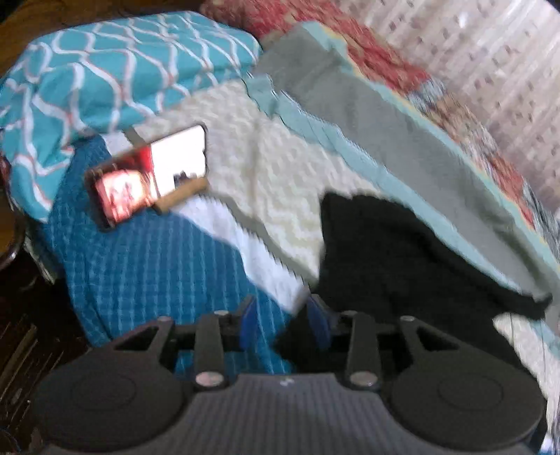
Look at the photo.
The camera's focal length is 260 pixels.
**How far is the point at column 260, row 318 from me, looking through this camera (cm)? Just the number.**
22.8

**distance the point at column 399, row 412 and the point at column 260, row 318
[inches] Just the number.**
7.6

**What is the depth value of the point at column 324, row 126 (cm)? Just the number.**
50.9

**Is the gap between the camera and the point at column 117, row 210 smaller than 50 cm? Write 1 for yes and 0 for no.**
1

